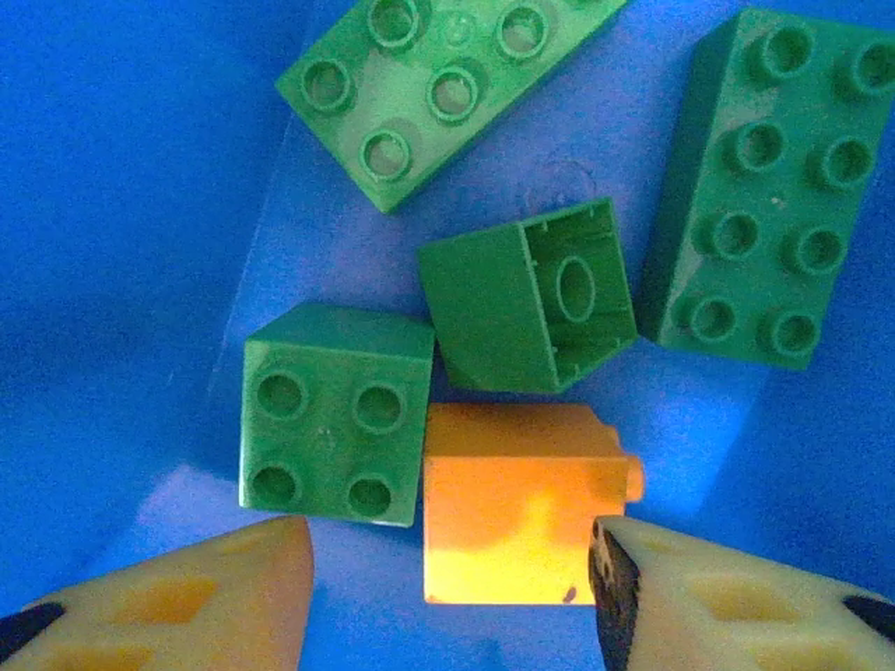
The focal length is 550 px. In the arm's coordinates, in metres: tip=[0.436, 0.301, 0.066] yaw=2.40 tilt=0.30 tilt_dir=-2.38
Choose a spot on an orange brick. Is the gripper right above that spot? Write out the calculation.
Orange brick: at (518, 475)
Spot straight below the gripper: (448, 519)
Offset right in the image ≈ 0.012 m
Offset up in the image ≈ 0.009 m
Image right, in the arm's axes = (cos(yaw), sin(yaw)) = (cos(2.40), sin(2.40)) = (-0.737, 0.675)
Image up, in the arm's axes = (-sin(yaw), cos(yaw)) = (-0.675, -0.737)
Move = offset right · image right + offset up · image up = 0.012 · (-0.737, 0.675) + 0.009 · (-0.675, -0.737) = (-0.015, 0.001) m
Target = tip + move = (0.436, 0.301) + (-0.015, 0.001) = (0.421, 0.302) m
Distance to move = √((-0.015)² + 0.001²) = 0.015 m
Lined up (within 0.02 m)? 0.015 < 0.02, so yes
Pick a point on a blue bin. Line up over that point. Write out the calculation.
Blue bin: at (175, 210)
Spot straight below the gripper: (448, 519)
Offset right in the image ≈ -0.049 m
Offset up in the image ≈ 0.057 m
Image right, in the arm's axes = (cos(yaw), sin(yaw)) = (cos(2.40), sin(2.40)) = (-0.737, 0.675)
Image up, in the arm's axes = (-sin(yaw), cos(yaw)) = (-0.675, -0.737)
Move = offset right · image right + offset up · image up = -0.049 · (-0.737, 0.675) + 0.057 · (-0.675, -0.737) = (-0.002, -0.075) m
Target = tip + move = (0.436, 0.301) + (-0.002, -0.075) = (0.434, 0.226) m
Distance to move = √((-0.002)² + (-0.075)²) = 0.075 m
Already lined up (within 0.02 m)? 0.075 ≥ 0.02, so no
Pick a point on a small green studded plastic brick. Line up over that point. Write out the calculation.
Small green studded plastic brick: at (788, 101)
Spot straight below the gripper: (448, 519)
Offset right in the image ≈ 0.063 m
Offset up in the image ≈ 0.076 m
Image right, in the arm's axes = (cos(yaw), sin(yaw)) = (cos(2.40), sin(2.40)) = (-0.737, 0.675)
Image up, in the arm's axes = (-sin(yaw), cos(yaw)) = (-0.675, -0.737)
Move = offset right · image right + offset up · image up = 0.063 · (-0.737, 0.675) + 0.076 · (-0.675, -0.737) = (-0.098, -0.013) m
Target = tip + move = (0.436, 0.301) + (-0.098, -0.013) = (0.338, 0.288) m
Distance to move = √((-0.098)² + (-0.013)²) = 0.099 m
Already lined up (within 0.02 m)? 0.099 ≥ 0.02, so no
